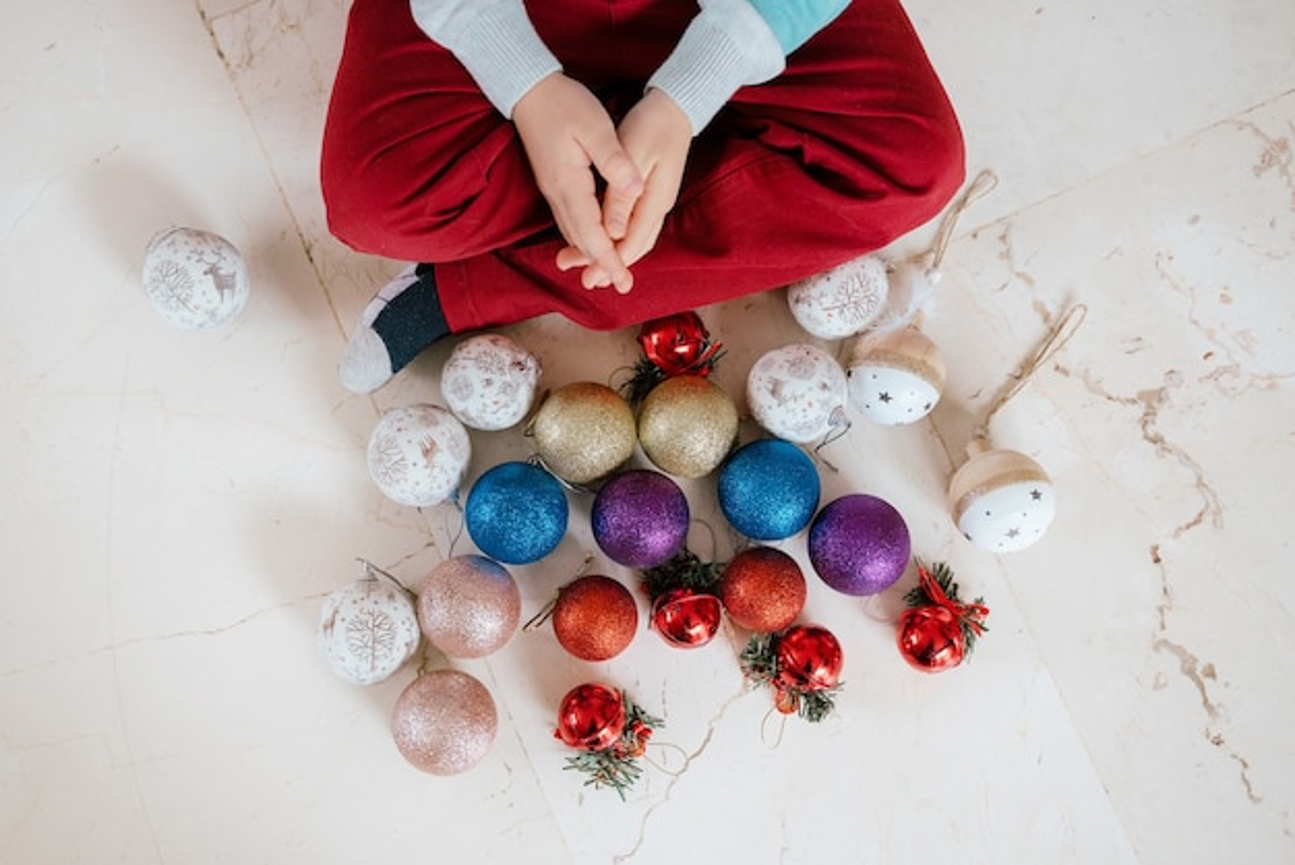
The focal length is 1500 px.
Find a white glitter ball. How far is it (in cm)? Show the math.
Position in the image: (195, 278)
Edge pixels: (149, 247), (241, 311)
Size in the image = sqrt((241 - 149)^2 + (311 - 247)^2) = 112 px
True size: about 6.9 cm
Distance from the camera = focal length * true size / size in the image = 1500 * 6.9 / 112 = 92.4 cm
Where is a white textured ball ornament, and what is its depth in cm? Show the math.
Position in the image: (1002, 499)
Edge pixels: (954, 474), (1047, 526)
Size in the image = sqrt((1047 - 954)^2 + (526 - 474)^2) = 107 px
True size: about 6.7 cm
Distance from the camera = focal length * true size / size in the image = 1500 * 6.7 / 107 = 93.9 cm
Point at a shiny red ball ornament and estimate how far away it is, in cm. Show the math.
Position in the image: (938, 621)
Edge pixels: (936, 671), (942, 563)
Size in the image = sqrt((942 - 936)^2 + (671 - 563)^2) = 108 px
True size: about 6.8 cm
Distance from the camera = focal length * true size / size in the image = 1500 * 6.8 / 108 = 94.4 cm
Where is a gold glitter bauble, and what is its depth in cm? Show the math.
Position in the image: (584, 431)
Edge pixels: (536, 450), (631, 412)
Size in the image = sqrt((631 - 536)^2 + (450 - 412)^2) = 102 px
True size: about 6.3 cm
Distance from the camera = focal length * true size / size in the image = 1500 * 6.3 / 102 = 92.6 cm
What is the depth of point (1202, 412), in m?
1.02
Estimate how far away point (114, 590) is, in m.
0.97
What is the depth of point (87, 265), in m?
0.99
